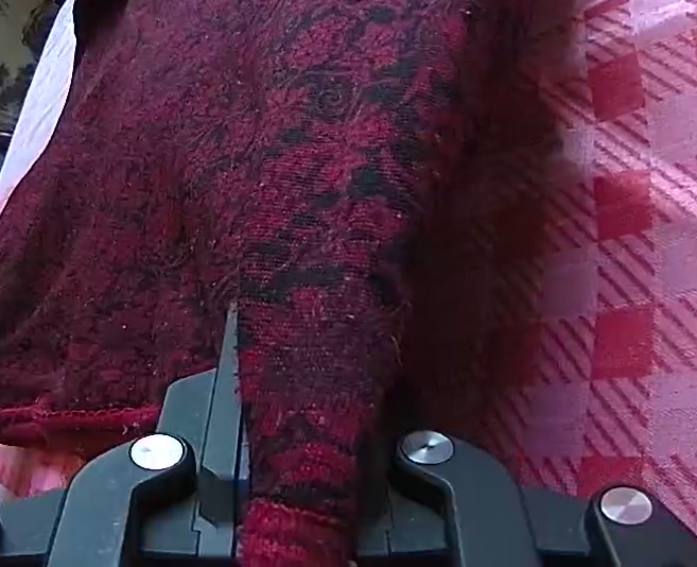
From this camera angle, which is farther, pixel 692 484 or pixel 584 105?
pixel 584 105

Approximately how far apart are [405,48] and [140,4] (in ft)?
0.97

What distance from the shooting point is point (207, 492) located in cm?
8.2

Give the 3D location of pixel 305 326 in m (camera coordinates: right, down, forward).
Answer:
(-0.007, 0.007, 0.103)

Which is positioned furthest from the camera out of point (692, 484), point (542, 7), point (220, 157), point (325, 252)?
point (220, 157)

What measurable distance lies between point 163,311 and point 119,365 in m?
0.03

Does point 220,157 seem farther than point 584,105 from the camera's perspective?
Yes

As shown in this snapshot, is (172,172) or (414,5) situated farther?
(172,172)

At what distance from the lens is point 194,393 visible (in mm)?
100

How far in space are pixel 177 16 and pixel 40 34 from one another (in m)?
2.05

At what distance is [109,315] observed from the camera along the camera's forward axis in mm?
220

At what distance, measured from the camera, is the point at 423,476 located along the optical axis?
0.08 metres

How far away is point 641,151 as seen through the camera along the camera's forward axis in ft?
0.34

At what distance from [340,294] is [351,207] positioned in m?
0.02

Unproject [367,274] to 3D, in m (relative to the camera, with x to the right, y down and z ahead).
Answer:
(0.003, -0.001, 0.104)

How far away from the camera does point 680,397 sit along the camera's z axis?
90 mm

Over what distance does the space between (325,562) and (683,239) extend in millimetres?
71

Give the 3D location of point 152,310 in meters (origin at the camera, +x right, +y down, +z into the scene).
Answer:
(-0.060, 0.009, 0.195)

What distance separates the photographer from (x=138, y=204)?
22.0 centimetres

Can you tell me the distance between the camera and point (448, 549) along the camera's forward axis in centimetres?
7.2

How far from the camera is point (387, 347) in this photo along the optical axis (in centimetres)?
10.1

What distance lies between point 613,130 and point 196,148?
0.430 ft

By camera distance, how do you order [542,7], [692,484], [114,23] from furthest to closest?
[114,23]
[542,7]
[692,484]
